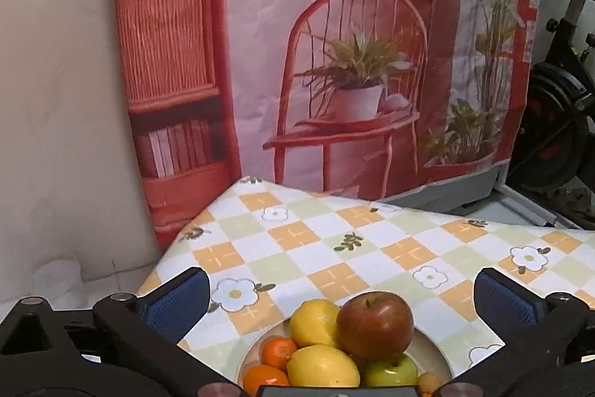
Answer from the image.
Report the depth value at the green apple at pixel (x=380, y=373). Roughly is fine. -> ~31 cm
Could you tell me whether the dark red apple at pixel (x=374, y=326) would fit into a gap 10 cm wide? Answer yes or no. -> Yes
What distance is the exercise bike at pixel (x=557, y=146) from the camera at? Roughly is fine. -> ~136 cm
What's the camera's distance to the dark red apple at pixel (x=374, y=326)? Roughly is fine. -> ~31 cm
